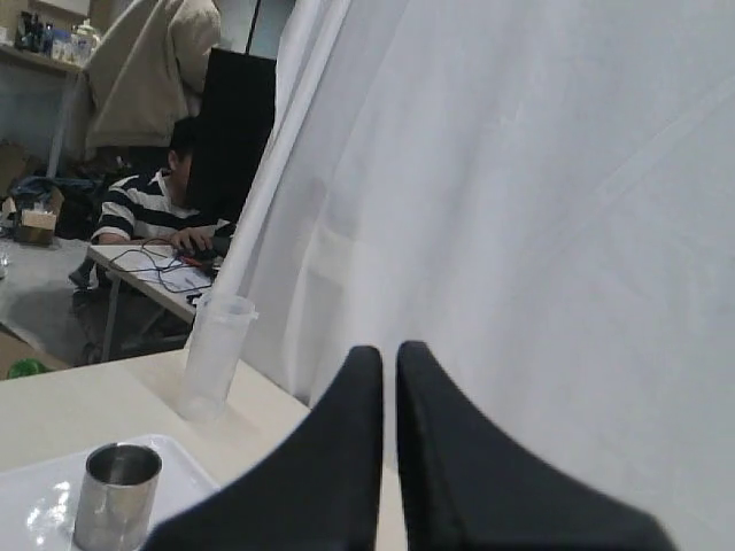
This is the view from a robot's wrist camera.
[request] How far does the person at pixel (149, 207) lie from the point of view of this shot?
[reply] Around 191.2 cm.
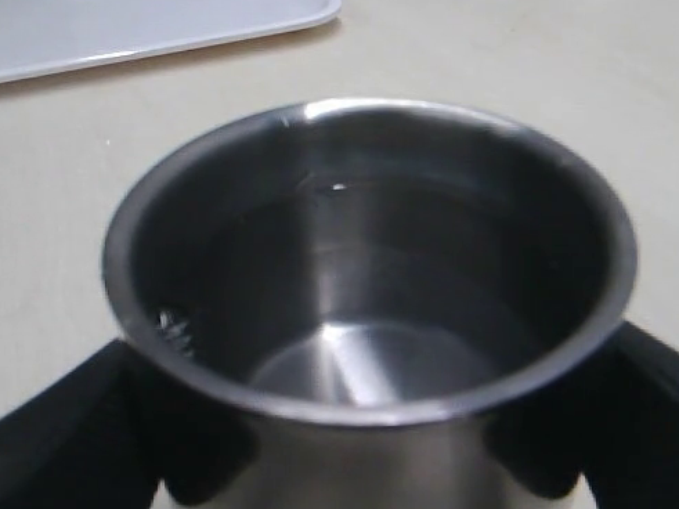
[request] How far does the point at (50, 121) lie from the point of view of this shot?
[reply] Around 29.0 cm.
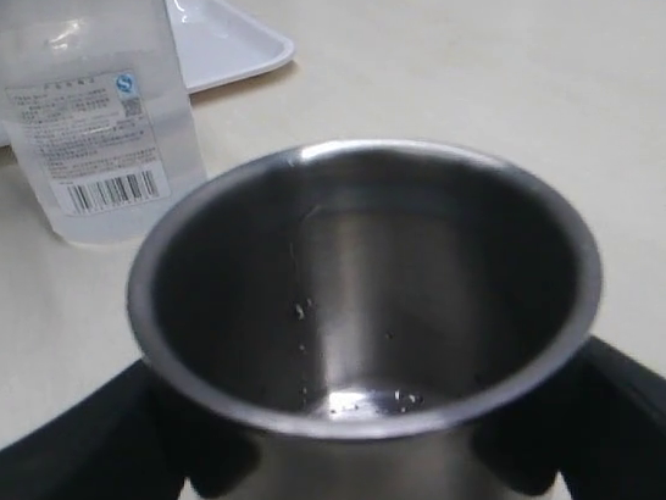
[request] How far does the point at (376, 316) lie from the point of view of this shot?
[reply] Around 14.8 cm.
